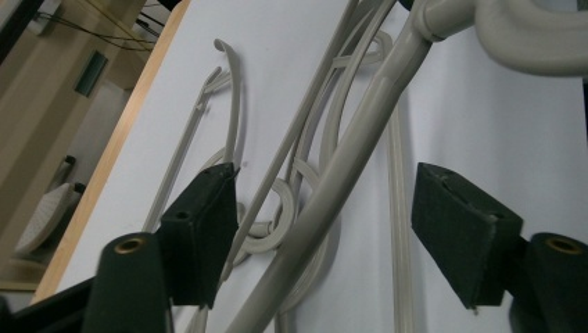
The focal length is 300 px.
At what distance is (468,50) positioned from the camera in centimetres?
23.0

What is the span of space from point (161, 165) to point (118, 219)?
8.4 cm

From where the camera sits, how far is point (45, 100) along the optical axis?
116.3 centimetres

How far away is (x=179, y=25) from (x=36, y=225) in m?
1.563

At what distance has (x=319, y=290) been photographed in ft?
0.699

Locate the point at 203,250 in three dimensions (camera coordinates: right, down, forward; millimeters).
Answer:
(-22, 21, 74)

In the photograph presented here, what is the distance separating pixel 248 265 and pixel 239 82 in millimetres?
207

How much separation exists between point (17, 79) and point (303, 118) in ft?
4.394

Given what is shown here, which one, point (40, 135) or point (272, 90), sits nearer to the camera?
point (272, 90)

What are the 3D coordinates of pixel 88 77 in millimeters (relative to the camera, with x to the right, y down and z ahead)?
(-884, -381, 1284)

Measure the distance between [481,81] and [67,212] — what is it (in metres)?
1.938

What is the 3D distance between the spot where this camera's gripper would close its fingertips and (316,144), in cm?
15.7

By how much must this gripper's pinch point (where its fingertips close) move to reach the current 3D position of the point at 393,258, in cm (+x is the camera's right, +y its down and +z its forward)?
(5.5, 5.5, 8.5)

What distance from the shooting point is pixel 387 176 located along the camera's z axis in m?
0.223

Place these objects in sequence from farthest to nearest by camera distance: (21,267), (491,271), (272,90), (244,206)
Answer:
(21,267) → (272,90) → (244,206) → (491,271)

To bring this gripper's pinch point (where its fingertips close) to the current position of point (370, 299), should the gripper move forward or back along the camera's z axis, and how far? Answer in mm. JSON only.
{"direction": "forward", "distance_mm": 82}

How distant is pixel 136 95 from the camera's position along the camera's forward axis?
51.5cm

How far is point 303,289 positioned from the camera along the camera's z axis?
8.30 inches

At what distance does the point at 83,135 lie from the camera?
1887 millimetres

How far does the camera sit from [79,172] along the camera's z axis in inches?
67.25

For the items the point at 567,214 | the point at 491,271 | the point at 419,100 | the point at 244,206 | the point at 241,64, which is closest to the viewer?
the point at 491,271

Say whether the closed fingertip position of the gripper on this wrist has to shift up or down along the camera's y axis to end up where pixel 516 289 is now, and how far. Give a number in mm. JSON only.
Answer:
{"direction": "down", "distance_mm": 20}

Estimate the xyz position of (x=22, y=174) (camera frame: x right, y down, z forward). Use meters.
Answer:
(-1.011, 0.033, 1.114)

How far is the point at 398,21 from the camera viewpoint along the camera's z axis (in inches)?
10.78

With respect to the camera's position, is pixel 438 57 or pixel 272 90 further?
pixel 272 90

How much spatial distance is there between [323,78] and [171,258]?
23.9 cm

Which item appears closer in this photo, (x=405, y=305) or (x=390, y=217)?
(x=405, y=305)
